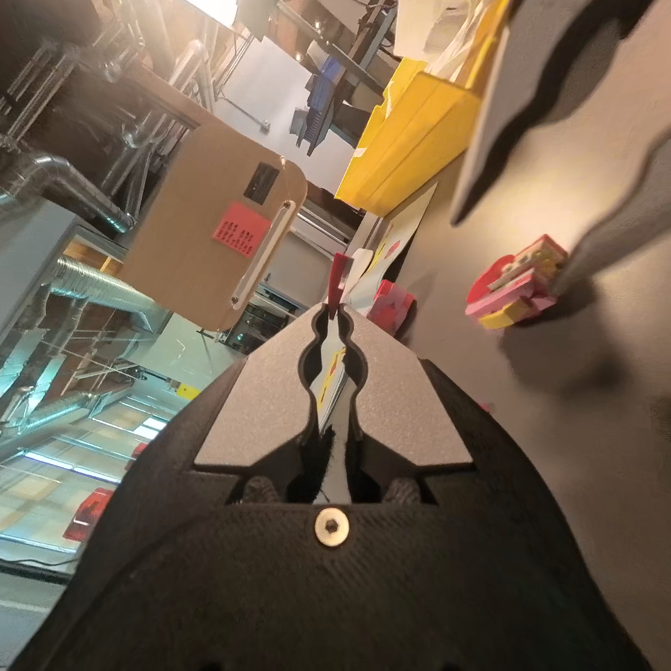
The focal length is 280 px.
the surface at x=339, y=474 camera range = 24.0 cm.
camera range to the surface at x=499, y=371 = 15.2 cm.
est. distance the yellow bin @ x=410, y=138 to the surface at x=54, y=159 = 305.8 cm.
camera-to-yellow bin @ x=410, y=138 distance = 35.2 cm.
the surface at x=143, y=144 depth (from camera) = 273.9 cm.
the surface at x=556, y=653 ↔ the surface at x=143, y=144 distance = 381.2 cm.
